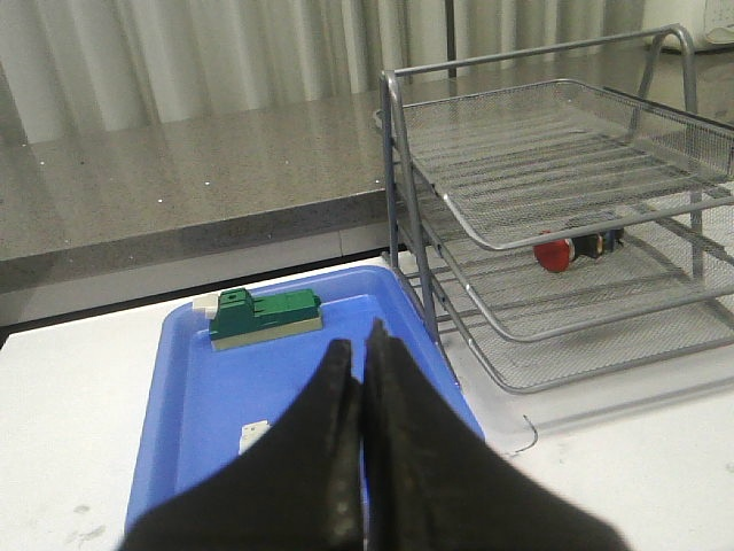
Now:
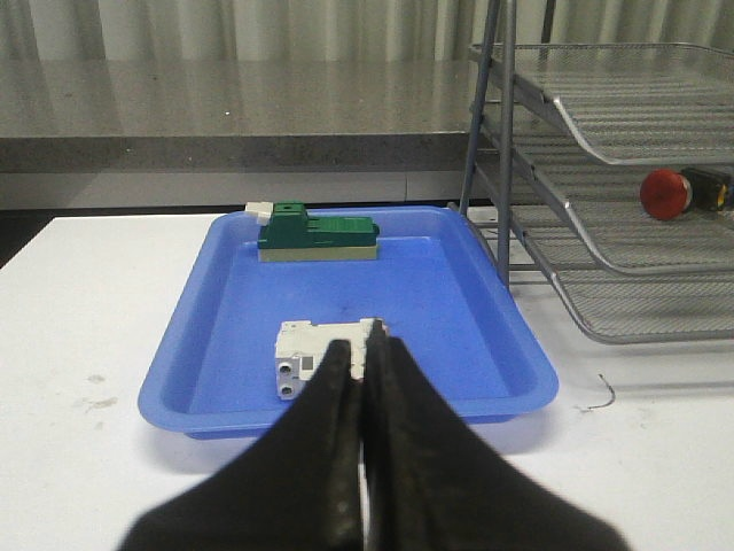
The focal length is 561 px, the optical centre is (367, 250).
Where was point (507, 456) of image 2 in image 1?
hidden
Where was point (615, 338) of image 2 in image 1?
[528, 388]
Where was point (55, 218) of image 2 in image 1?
[10, 336]
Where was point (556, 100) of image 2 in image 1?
[445, 196]
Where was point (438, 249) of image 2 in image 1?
[377, 306]
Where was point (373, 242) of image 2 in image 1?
[316, 314]
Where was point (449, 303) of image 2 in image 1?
hidden
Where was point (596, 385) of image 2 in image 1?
[521, 427]
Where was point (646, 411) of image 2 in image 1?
[563, 445]
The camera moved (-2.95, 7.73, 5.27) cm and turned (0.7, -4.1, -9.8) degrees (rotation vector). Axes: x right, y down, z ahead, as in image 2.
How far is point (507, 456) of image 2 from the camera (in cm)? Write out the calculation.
In image 1: hidden, so can't triangulate
Depth ~ 33.9 cm
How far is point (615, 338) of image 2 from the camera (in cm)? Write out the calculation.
In image 1: (528, 388)
Lens distortion: small
Corrected for the turn = (528, 388) rotated by (-0.7, 4.1, 9.8) degrees = (545, 428)
Parallax in y = 428 - 338 = 90 px
Pixels from centre = 428 - 250 = 178 px
Depth = (focal length * move down - pixels from centre * move ahead) / parallax = (561 * 7.73 - 178 * 5.27) / 90 = (4336.53 - 938.06) / 90 = 3398.47 / 90 = 37.8 cm
